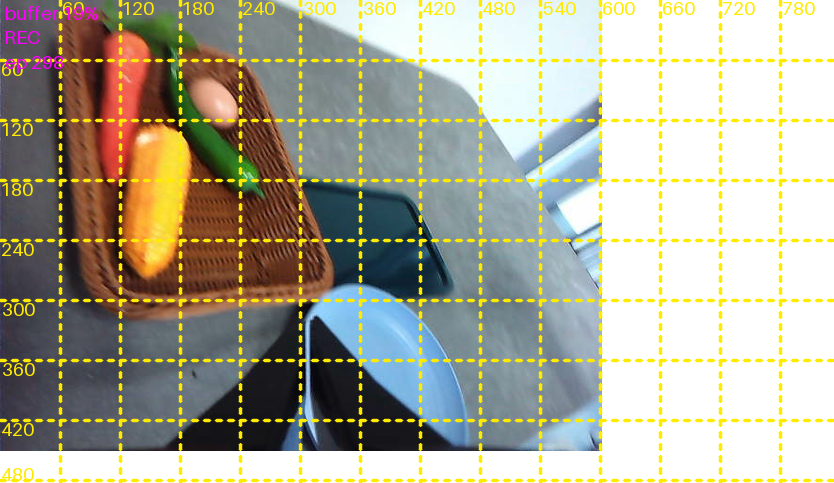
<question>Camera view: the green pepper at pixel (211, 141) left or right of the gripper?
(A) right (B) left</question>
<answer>(B)</answer>
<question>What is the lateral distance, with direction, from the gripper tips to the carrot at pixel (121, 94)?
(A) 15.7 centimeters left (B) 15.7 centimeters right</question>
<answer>(A)</answer>
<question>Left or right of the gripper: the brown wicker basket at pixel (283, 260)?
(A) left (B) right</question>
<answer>(A)</answer>
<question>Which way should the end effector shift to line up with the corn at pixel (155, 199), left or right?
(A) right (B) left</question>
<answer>(B)</answer>
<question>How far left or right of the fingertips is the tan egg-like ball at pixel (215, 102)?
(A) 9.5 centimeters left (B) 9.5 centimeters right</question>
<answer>(A)</answer>
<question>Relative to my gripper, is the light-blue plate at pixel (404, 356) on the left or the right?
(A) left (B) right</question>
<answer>(B)</answer>
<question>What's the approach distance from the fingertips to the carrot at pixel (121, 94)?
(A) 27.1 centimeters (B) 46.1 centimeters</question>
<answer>(A)</answer>
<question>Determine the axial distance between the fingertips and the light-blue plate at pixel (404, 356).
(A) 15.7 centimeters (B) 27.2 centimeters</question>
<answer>(B)</answer>
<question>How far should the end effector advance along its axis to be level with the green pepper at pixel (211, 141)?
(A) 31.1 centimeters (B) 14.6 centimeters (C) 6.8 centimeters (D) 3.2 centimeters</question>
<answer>(A)</answer>
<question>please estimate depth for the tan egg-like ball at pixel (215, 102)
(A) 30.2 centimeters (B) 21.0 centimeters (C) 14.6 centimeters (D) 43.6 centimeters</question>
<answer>(D)</answer>
